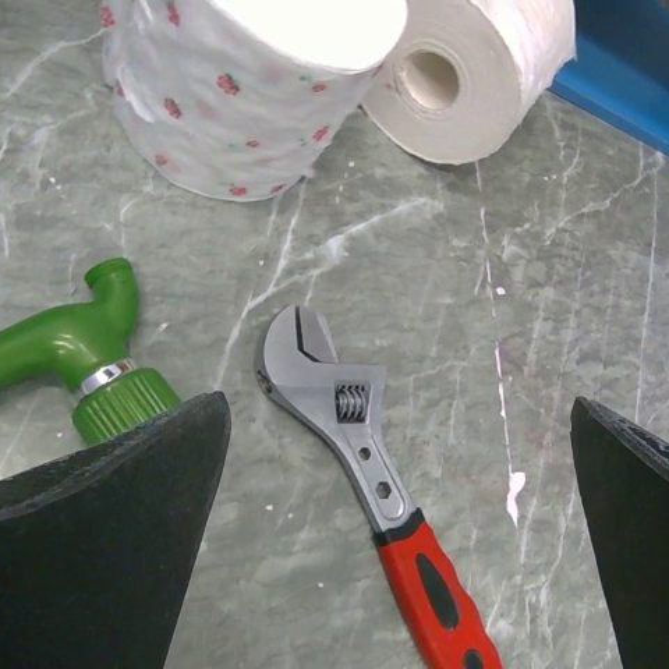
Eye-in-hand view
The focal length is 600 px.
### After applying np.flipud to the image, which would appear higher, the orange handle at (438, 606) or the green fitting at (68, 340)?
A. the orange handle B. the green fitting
A

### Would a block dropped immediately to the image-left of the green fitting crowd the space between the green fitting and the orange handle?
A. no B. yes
A

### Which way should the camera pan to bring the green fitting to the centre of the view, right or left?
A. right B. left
B

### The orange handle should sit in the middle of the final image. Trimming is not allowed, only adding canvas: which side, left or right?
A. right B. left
A

